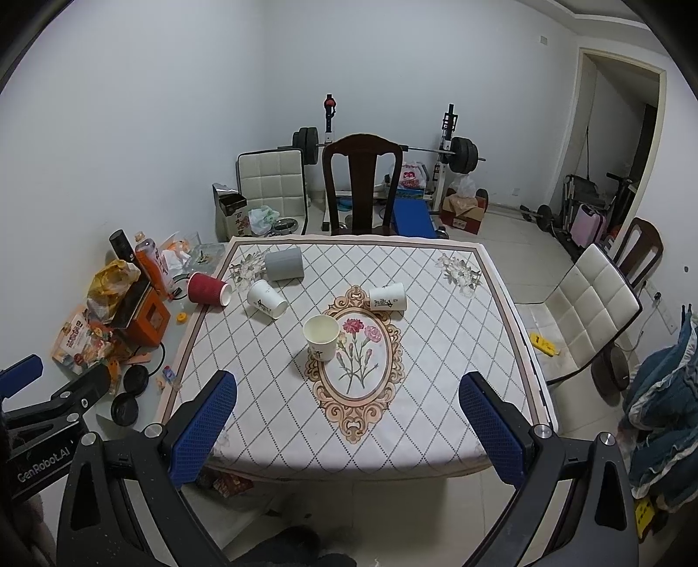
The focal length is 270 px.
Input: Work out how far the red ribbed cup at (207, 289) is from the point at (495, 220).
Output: 281.5 cm
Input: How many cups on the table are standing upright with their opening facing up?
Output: One cup is standing upright.
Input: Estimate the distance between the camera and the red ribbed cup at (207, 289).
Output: 65.4 cm
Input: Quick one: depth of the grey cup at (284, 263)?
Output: 71.7 cm
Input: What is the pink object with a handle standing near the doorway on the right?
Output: It is a pink suitcase.
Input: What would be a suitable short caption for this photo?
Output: Robot grippers facing a table of scattered cups
